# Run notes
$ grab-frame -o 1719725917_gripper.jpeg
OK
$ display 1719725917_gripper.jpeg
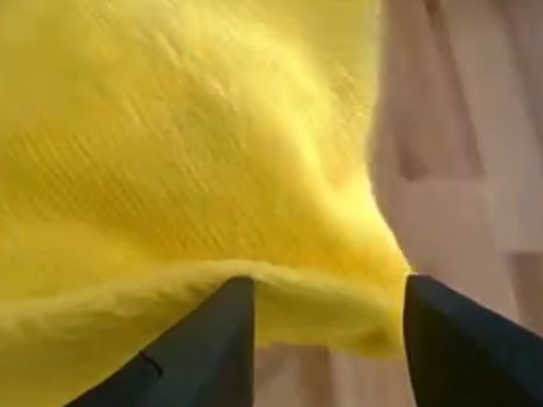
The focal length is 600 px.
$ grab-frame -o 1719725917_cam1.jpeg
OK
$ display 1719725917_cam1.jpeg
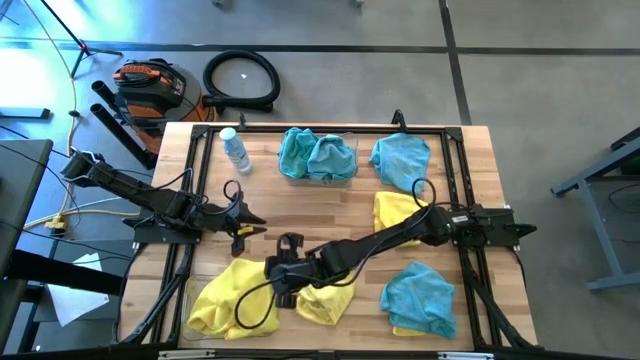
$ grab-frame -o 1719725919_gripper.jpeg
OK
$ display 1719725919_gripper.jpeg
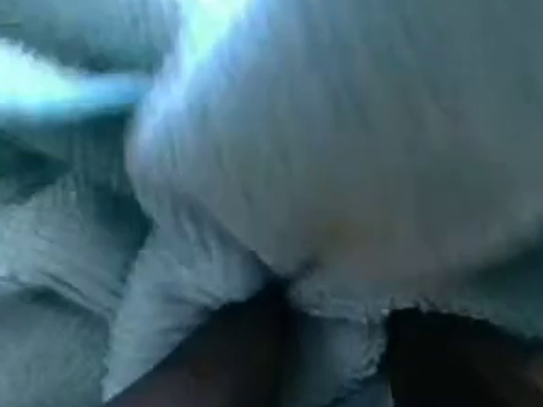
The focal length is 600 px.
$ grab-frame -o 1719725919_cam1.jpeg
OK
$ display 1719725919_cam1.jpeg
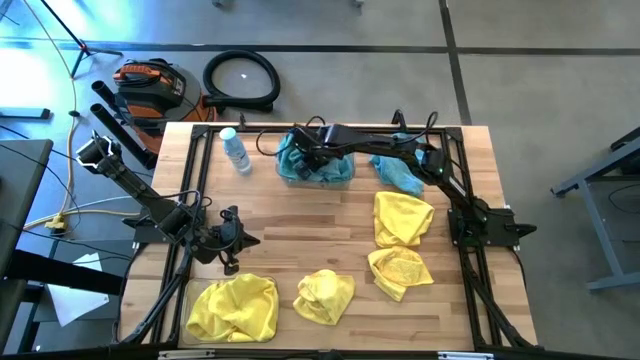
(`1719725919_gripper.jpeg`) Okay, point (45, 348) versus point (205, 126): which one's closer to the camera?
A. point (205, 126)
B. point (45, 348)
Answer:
A. point (205, 126)
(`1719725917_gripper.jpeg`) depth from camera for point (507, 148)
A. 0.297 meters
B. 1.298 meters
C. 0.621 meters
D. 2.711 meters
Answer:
A. 0.297 meters
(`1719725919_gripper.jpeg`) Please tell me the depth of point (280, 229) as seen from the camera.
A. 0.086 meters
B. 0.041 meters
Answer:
A. 0.086 meters
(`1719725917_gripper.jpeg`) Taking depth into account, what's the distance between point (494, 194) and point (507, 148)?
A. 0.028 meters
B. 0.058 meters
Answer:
A. 0.028 meters
